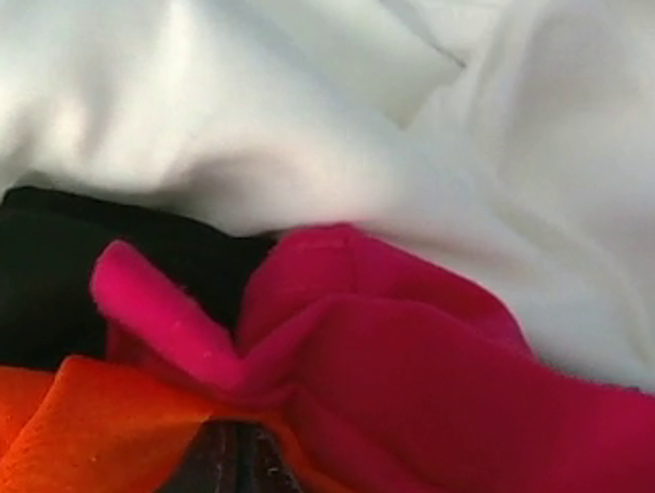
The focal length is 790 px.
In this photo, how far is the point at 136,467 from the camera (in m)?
0.120

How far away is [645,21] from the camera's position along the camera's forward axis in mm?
156

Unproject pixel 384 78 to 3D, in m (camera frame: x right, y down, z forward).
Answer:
(0.011, -0.034, 0.169)

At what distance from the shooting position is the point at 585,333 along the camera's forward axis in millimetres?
177

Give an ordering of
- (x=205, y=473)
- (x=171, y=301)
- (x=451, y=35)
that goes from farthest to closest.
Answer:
(x=451, y=35), (x=171, y=301), (x=205, y=473)

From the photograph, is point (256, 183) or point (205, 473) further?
point (256, 183)

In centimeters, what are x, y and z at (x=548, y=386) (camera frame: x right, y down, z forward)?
(4.5, 2.9, 16.5)

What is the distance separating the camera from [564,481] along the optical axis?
6.49 inches

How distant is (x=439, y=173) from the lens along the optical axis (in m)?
0.164

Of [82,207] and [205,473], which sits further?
[82,207]

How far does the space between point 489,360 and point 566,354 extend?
2.6 centimetres

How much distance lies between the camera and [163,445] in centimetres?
12.8

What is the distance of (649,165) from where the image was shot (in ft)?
0.546

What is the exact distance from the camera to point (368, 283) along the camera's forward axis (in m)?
0.159

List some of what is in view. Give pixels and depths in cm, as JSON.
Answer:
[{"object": "crimson t-shirt", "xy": [574, 437], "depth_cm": 16.5}]

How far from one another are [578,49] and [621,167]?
2.6 centimetres

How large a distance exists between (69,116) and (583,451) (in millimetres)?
123
